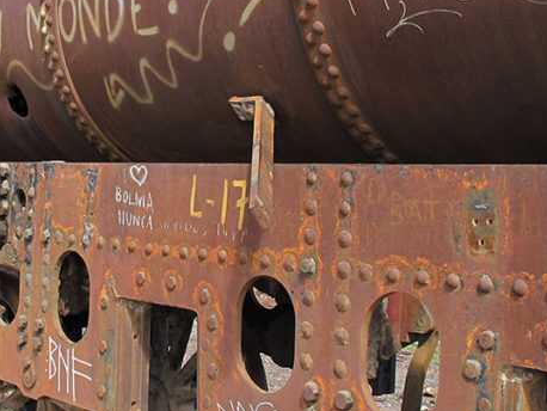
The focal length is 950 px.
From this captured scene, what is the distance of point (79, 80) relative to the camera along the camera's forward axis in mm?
3819

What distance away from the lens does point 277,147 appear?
3328 mm

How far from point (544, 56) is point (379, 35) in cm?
48

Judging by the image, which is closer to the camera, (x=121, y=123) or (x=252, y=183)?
(x=252, y=183)

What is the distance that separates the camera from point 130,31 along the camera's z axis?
137 inches

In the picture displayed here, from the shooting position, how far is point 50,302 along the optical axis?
372 cm

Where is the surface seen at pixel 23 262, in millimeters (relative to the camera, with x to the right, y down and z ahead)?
(-1036, 236, 3850)

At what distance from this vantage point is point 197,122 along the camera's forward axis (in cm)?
349

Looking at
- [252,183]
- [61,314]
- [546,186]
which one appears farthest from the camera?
[61,314]

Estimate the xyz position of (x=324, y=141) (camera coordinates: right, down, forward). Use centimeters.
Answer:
(16, -21, 316)

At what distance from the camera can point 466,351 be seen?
235 cm

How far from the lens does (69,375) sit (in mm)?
3613

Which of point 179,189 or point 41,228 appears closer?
point 179,189

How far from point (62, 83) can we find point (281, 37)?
1.28m

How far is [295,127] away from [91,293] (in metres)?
0.99

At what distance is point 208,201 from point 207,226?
0.26 ft

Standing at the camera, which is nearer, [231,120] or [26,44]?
[231,120]

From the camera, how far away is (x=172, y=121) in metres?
3.58

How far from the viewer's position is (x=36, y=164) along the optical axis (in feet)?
12.4

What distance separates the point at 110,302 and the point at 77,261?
3.18ft

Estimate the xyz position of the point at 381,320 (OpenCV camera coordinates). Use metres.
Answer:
(0.38, 0.41, 3.49)

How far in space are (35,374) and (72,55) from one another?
131cm

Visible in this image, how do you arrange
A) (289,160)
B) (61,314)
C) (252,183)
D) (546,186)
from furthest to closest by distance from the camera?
(61,314)
(289,160)
(252,183)
(546,186)
